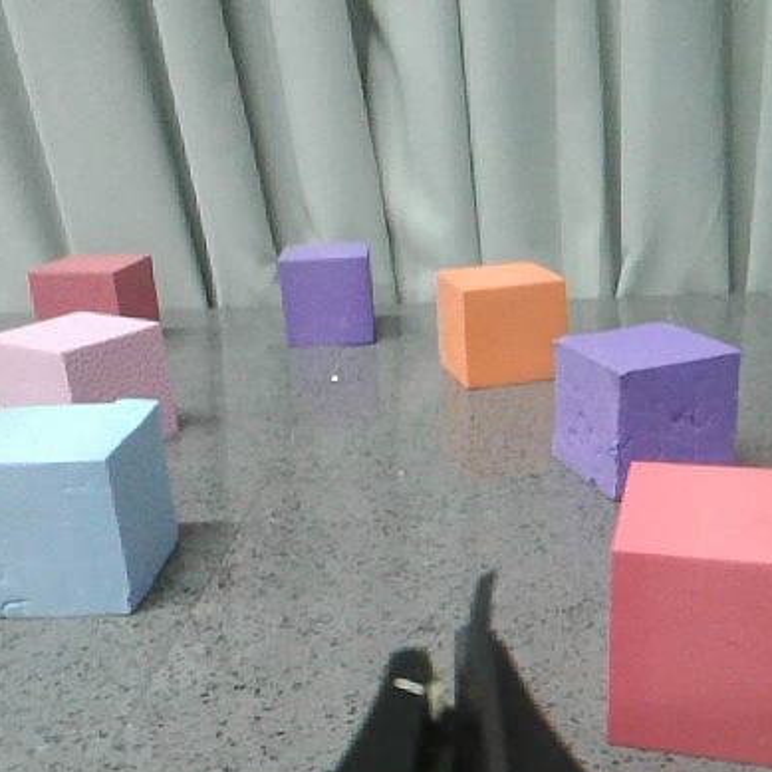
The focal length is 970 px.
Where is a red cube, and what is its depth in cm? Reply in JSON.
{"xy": [745, 566], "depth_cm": 23.7}
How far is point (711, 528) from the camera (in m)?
0.253
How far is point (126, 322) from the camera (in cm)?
49.7
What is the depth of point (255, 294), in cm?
77.5
